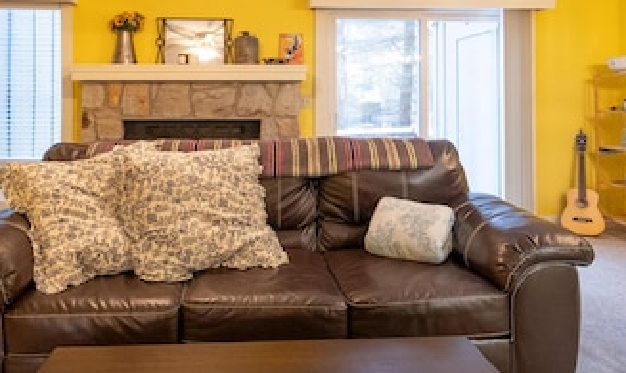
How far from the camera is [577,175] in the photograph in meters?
4.79

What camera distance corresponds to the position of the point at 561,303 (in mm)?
1821

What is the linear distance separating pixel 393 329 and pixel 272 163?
3.05 feet

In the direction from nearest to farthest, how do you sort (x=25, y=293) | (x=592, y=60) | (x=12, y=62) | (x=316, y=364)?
(x=316, y=364), (x=25, y=293), (x=12, y=62), (x=592, y=60)

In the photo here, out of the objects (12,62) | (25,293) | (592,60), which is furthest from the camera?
(592,60)

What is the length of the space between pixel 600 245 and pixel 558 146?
40.5 inches

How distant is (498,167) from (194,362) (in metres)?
4.13

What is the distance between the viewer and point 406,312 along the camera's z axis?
5.78 ft

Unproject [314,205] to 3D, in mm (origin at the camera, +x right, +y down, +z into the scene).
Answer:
(-2, 81, 2398)

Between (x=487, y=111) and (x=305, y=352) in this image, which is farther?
(x=487, y=111)

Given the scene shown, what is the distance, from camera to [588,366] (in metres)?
2.29

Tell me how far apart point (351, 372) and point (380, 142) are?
1.38 metres

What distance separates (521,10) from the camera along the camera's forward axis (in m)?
4.53

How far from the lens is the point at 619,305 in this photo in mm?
2960

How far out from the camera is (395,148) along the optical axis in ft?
8.10

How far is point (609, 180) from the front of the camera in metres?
4.80

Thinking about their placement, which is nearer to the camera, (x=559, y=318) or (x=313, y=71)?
(x=559, y=318)

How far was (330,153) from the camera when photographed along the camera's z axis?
242 centimetres

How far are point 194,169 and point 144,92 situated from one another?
224 centimetres

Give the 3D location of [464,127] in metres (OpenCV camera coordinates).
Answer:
(1.43, -0.59, 5.10)

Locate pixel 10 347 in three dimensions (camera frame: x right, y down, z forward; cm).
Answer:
(-94, 49, 156)

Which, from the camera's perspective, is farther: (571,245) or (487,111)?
(487,111)

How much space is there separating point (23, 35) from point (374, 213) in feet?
11.2
